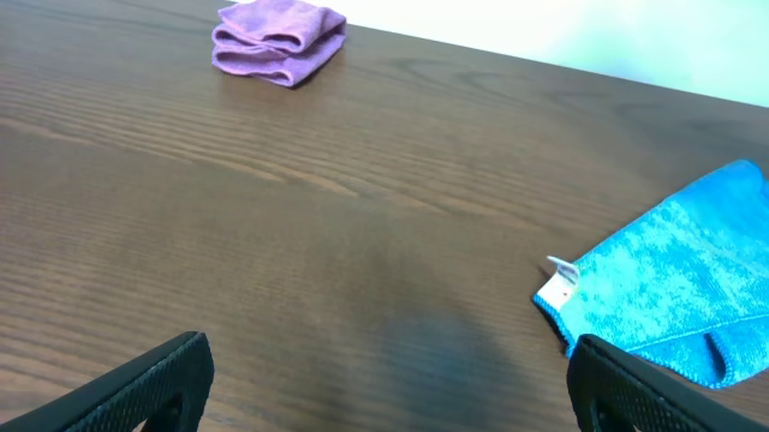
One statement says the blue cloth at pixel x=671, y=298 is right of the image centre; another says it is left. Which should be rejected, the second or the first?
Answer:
The second.
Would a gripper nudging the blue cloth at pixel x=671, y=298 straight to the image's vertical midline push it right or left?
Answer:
Left.
